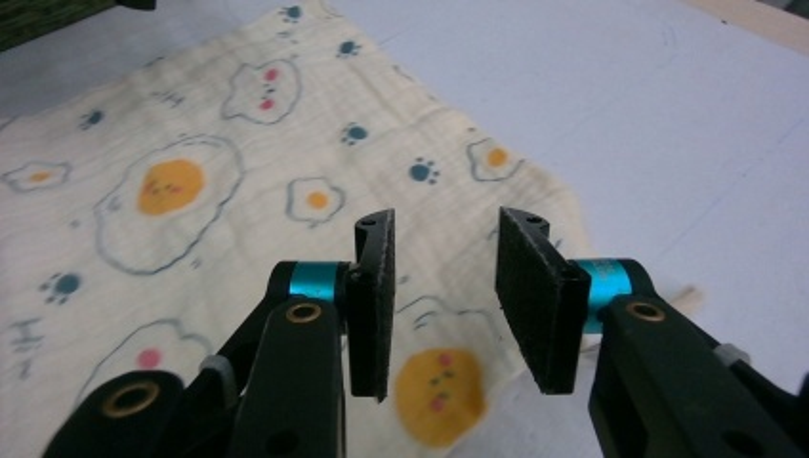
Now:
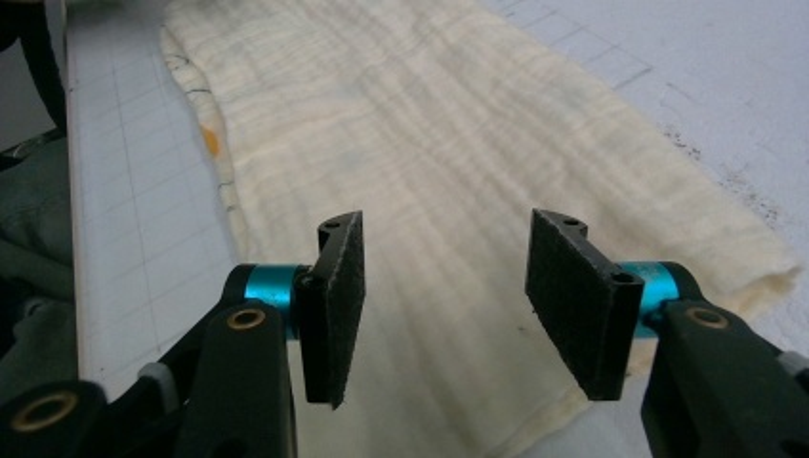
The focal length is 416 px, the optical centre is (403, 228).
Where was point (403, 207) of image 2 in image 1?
hidden
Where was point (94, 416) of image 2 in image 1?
on the gripper
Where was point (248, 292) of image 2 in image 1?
on the gripper
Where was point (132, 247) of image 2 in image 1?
out of view
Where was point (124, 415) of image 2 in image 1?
on the gripper
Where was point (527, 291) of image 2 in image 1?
on the gripper
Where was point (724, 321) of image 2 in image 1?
on the gripper
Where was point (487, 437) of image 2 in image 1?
out of view
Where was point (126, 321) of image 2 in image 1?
out of view
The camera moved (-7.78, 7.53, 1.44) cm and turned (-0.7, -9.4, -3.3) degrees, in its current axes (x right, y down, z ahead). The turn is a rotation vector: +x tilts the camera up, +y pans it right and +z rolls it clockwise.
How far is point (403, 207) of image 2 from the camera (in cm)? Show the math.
Match in image 1: hidden, so can't triangulate
Depth by eye ≈ 15.2 cm
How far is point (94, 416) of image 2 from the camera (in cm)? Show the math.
Match in image 1: it moves with the camera, so can't triangulate
Depth by eye ≈ 4.9 cm
